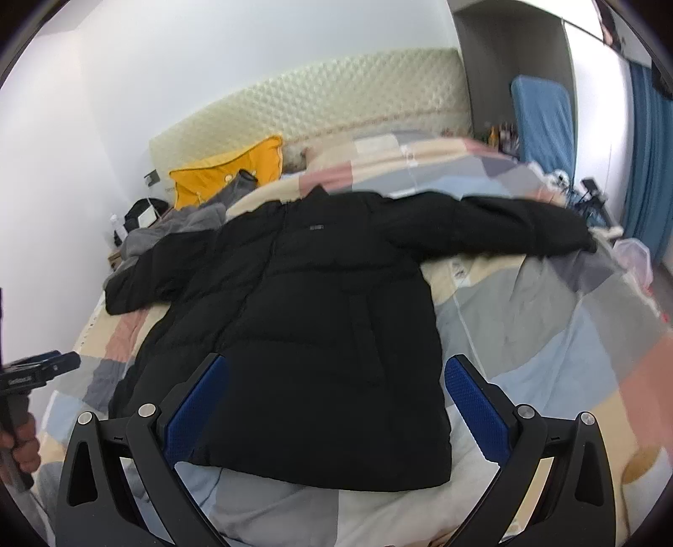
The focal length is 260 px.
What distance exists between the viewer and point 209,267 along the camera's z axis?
0.56m

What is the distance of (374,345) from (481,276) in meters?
0.21

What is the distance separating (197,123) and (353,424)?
1436mm

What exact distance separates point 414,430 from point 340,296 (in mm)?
219

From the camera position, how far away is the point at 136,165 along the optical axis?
1.19 meters

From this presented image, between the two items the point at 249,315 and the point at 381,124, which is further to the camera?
the point at 381,124

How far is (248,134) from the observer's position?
1073 millimetres

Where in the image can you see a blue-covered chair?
(543, 118)

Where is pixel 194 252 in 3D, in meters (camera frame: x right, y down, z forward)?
(-0.363, -0.072, 0.598)

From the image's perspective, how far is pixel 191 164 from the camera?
1.09 metres

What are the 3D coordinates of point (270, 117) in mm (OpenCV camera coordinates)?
(-302, -782, 1029)

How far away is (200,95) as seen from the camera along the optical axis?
0.98 meters

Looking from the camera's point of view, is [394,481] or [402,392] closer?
[394,481]

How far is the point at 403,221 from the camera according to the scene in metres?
0.46

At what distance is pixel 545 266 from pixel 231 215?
897 mm

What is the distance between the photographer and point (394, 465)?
0.19 metres

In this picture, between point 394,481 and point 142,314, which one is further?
point 142,314

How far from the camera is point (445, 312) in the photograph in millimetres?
345
